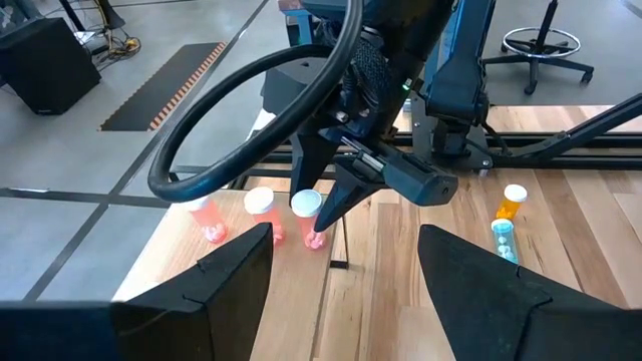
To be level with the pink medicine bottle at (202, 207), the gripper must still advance 18.0 centimetres.
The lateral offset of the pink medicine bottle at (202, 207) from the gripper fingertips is 12.4 centimetres to the left.
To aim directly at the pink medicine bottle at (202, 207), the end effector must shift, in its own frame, down.
